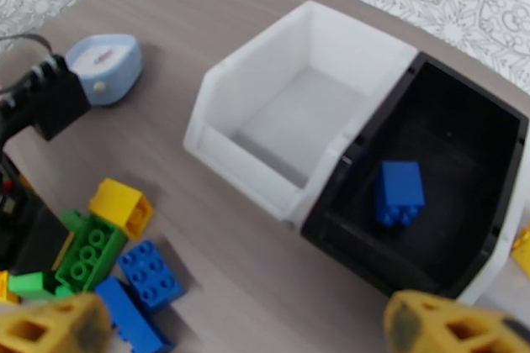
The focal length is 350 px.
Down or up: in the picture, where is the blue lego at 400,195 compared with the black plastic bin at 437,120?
down
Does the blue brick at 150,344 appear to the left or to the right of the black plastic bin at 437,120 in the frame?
left
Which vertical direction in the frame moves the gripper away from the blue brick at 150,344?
up
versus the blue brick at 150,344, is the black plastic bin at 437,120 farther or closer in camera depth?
farther
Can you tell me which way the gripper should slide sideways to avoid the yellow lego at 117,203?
right
